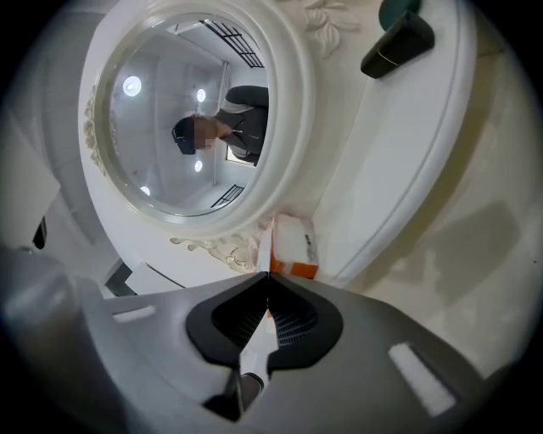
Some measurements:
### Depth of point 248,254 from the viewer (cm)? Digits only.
26.4

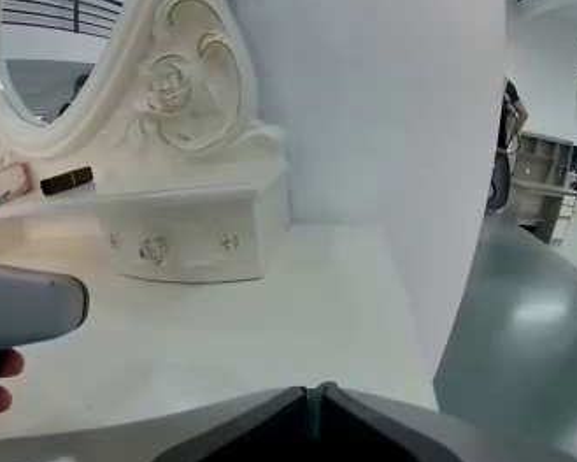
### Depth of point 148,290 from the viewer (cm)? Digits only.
23.8

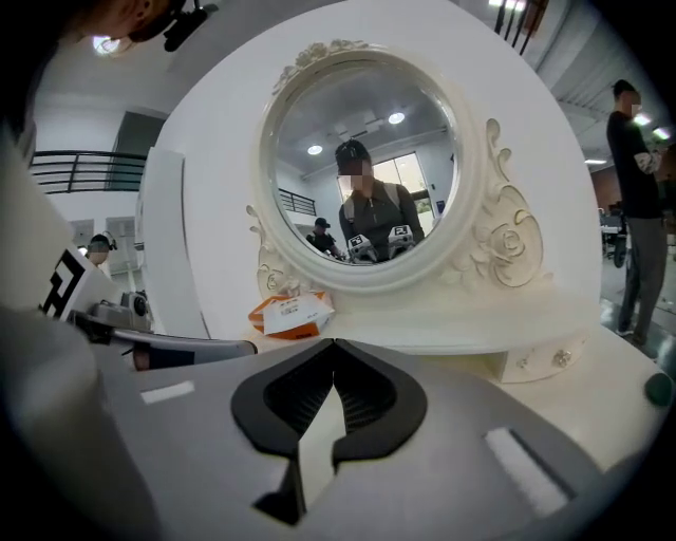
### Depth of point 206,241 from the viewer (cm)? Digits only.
59.6

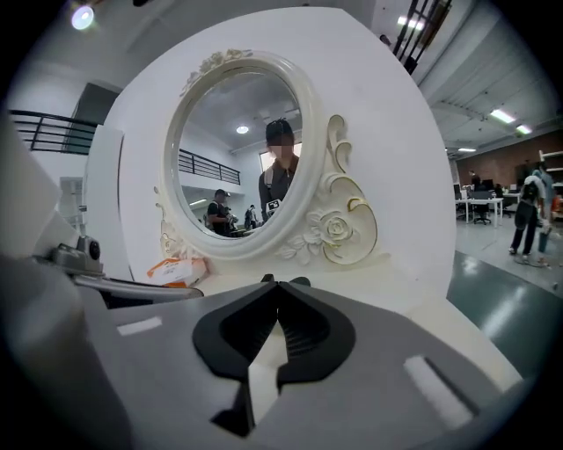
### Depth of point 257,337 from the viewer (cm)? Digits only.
7.6

